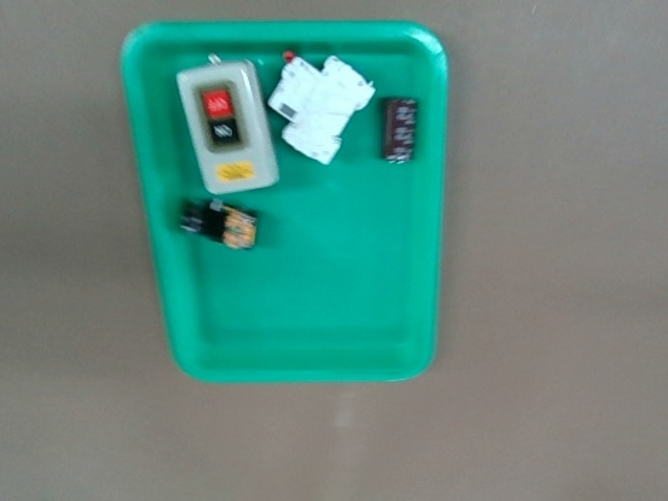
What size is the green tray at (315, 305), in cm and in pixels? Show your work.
Actual size ≈ 32.9 cm
Opposite edges: (284, 22), (284, 382)
Apparent size = 382 - 22 = 360 px
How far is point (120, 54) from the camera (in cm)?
45.7
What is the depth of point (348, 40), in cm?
43.1
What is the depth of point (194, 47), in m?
0.428
